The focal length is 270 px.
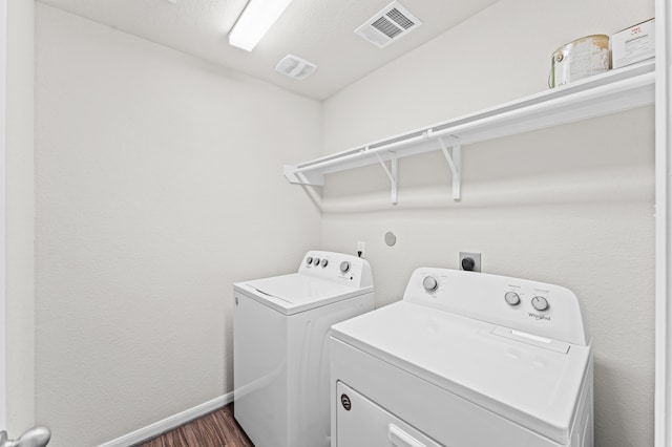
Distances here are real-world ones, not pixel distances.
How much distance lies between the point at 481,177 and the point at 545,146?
29cm

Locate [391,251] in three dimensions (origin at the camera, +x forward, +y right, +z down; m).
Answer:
(1.84, 0.38, 0.19)

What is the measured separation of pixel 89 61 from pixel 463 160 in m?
2.11

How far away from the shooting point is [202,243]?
182 centimetres

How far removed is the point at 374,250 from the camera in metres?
1.96

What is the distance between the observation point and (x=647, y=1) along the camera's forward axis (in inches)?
37.7

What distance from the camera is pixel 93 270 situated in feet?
4.83

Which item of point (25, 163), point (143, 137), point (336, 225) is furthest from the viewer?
point (336, 225)

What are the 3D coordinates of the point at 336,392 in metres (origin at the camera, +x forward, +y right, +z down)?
(1.06, 0.00, 0.67)

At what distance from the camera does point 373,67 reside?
1.95 m

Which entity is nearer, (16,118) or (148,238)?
(16,118)

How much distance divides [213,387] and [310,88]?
2.39m

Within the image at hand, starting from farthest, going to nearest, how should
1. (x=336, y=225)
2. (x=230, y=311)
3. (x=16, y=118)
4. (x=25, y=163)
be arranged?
1. (x=336, y=225)
2. (x=230, y=311)
3. (x=25, y=163)
4. (x=16, y=118)

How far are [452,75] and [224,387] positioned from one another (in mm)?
2515

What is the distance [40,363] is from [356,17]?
95.5 inches

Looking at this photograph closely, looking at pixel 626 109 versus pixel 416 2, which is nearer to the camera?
pixel 626 109

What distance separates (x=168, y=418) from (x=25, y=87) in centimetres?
190

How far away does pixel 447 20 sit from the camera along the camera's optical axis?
148 centimetres

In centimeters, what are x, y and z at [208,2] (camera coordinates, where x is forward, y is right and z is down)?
(137, -65, -113)

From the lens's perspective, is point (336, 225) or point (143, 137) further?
point (336, 225)

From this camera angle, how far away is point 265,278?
6.64ft

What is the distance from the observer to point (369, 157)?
73.5 inches

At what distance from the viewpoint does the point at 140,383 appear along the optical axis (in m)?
1.59
